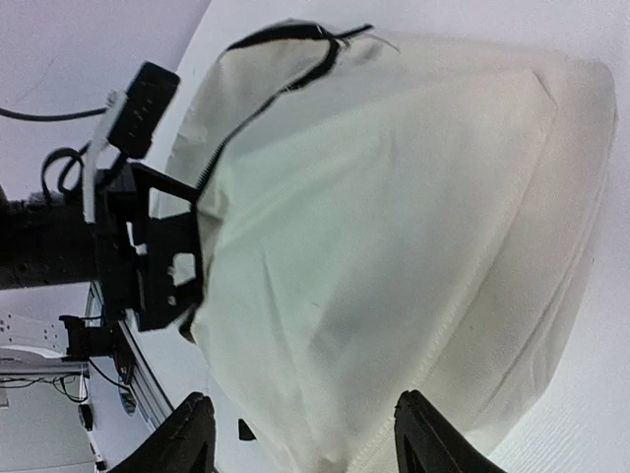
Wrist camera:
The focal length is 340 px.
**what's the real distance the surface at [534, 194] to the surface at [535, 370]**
4.9 in

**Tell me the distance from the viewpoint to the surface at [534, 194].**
7.9 in

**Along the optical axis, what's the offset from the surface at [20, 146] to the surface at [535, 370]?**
-11.1 in

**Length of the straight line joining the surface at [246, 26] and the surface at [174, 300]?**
18.7 in

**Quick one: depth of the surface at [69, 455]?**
48.8 in

